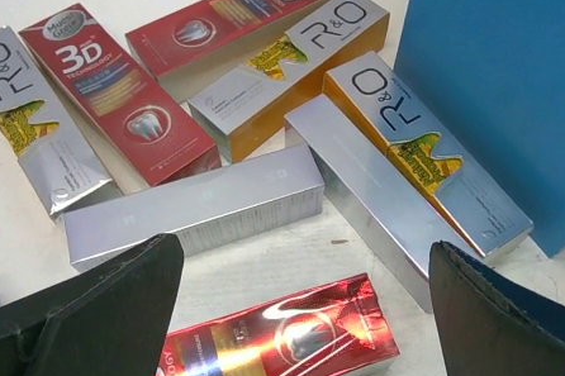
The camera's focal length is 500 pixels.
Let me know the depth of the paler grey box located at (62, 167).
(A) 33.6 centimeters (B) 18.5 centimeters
(A)
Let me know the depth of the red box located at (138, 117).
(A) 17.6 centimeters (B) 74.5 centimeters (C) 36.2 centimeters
(C)
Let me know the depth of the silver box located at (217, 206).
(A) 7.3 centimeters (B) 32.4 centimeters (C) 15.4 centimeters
(B)
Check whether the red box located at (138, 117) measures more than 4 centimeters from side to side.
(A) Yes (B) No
(A)
